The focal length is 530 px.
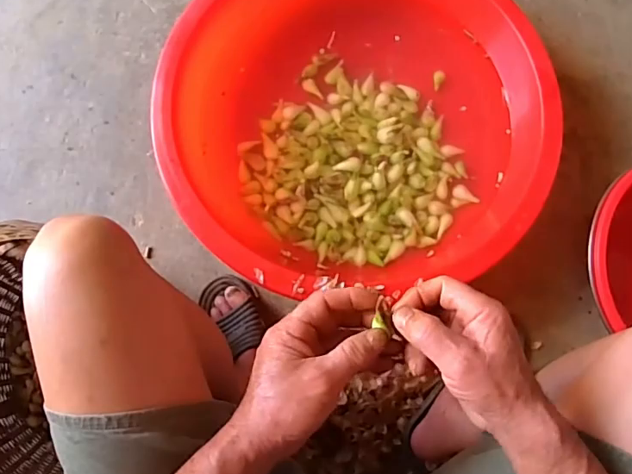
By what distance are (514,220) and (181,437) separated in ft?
1.702

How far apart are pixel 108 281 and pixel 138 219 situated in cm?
49.1

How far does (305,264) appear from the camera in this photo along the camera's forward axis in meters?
0.766

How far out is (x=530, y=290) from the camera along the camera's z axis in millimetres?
825

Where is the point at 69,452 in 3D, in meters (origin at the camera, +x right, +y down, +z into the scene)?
(-0.192, 0.162, 0.351)

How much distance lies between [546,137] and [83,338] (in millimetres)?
646

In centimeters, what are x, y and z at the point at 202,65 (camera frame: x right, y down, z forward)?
(-17.4, -26.0, 76.3)

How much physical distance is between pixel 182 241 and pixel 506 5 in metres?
0.627

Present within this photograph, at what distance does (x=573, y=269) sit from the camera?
0.828 meters

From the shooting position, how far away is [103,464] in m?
0.344

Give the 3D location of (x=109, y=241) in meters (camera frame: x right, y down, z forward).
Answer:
(-0.160, 0.002, 0.389)

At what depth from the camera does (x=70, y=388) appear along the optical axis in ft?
1.138

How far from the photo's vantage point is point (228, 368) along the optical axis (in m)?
0.488

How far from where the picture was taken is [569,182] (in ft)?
2.788

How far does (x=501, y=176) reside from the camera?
78.1 centimetres

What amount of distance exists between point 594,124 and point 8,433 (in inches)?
45.96

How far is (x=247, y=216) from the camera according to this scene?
2.614 feet
